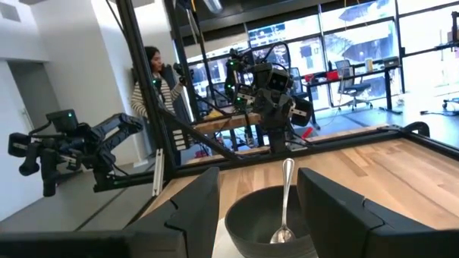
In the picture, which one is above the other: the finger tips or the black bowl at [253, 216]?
the finger tips
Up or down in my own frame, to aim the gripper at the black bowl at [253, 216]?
down
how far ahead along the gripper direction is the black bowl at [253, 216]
about 229 mm
